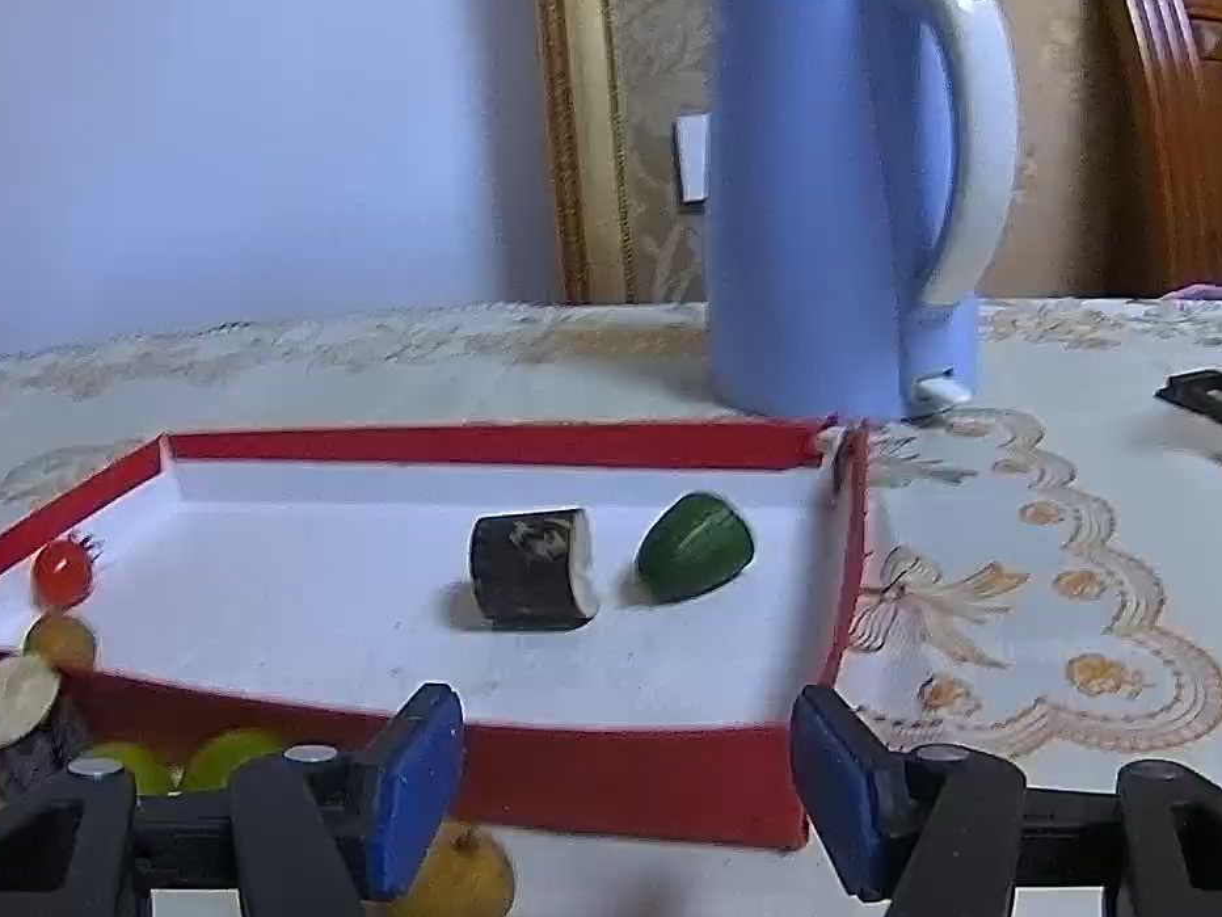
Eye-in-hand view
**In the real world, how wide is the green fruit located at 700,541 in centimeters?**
My estimate is 3.8 cm.

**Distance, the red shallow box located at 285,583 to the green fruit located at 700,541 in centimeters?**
About 15.9 cm apart.

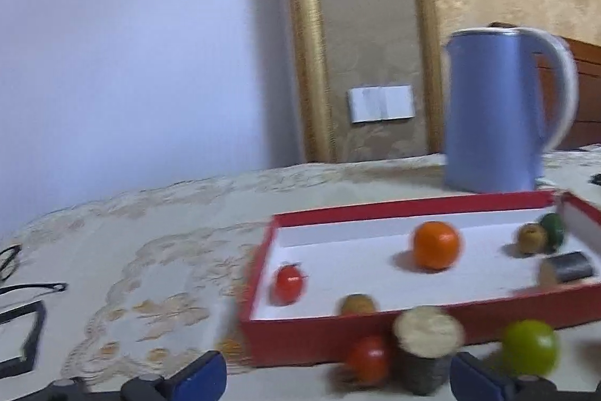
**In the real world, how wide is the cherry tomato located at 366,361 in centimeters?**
My estimate is 2.2 cm.

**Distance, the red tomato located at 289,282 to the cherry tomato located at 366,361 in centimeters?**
About 10.6 cm apart.

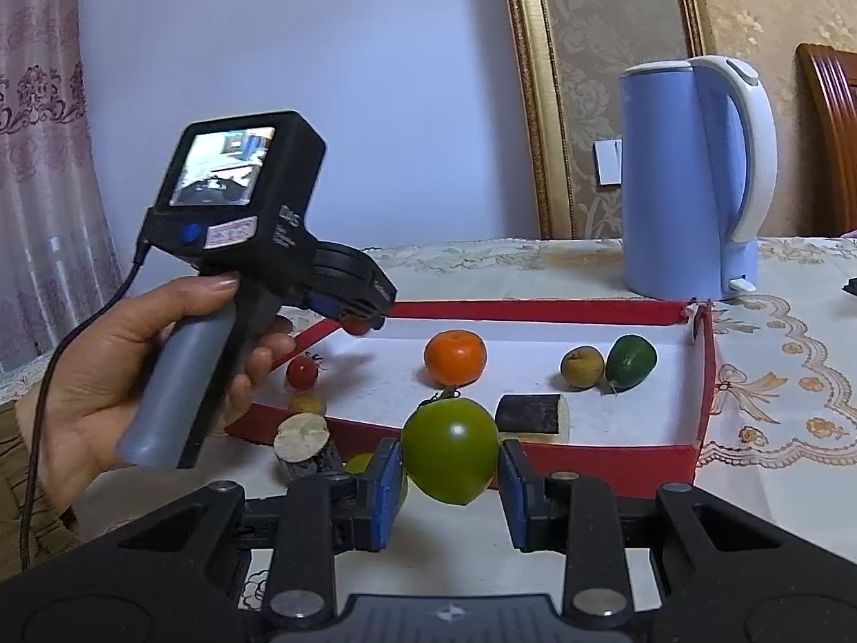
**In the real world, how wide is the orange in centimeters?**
My estimate is 4.4 cm.

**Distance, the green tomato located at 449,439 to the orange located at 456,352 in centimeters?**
About 22.2 cm apart.

